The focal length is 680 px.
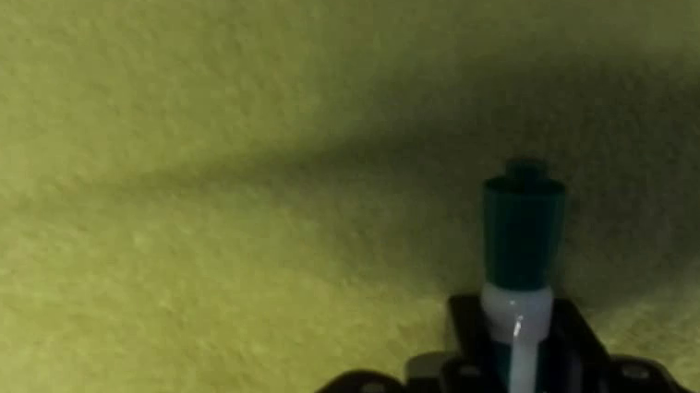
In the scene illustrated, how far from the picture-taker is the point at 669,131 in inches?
6.20

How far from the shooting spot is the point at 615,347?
0.565 feet

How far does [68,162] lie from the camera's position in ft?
0.564

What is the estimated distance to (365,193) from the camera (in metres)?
0.167

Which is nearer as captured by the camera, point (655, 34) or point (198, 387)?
point (655, 34)

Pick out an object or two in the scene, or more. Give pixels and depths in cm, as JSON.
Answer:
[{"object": "green-capped marker", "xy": [523, 235], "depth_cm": 15.0}]

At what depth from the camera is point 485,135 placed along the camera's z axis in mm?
161

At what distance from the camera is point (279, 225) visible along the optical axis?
17.2cm

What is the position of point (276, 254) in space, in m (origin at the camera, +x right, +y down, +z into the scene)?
(-0.019, 0.015, 0.174)

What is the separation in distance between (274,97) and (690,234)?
10.7cm

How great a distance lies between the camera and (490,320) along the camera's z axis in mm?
157

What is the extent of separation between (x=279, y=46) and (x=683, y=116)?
96mm

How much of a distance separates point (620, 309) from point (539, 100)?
59 millimetres

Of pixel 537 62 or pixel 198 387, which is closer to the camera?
pixel 537 62

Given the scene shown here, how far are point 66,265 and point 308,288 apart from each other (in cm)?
6.3

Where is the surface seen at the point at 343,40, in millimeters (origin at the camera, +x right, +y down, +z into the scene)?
(-1, -36, 160)

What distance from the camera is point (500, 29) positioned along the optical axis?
156mm
